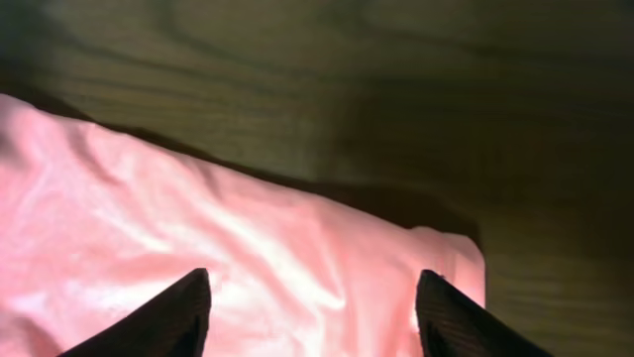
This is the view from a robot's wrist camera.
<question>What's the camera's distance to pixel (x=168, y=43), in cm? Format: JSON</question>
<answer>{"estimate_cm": 18.6}</answer>
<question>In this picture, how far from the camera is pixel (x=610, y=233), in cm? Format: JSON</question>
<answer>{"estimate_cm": 14.3}</answer>
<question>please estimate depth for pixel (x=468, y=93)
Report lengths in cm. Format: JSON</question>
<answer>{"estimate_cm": 15.7}</answer>
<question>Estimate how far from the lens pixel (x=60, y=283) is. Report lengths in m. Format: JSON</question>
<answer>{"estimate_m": 0.186}</answer>
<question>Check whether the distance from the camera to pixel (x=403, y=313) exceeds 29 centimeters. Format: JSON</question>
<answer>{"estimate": false}</answer>
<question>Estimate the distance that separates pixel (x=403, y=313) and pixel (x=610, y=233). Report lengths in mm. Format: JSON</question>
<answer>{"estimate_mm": 100}</answer>
